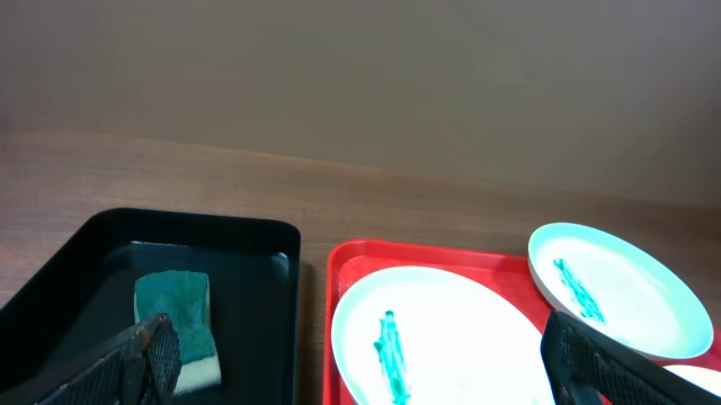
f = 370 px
<question>Turning the camera which way, right or left, would fail to move the black tray at (69, 309) toward the centre of the frame? Return JSON.</question>
<answer>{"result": "right"}</answer>
<question>If the camera had to face the sponge at (171, 291) squarely, which way would it rotate, right or left? Return JSON.</question>
<answer>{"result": "left"}</answer>
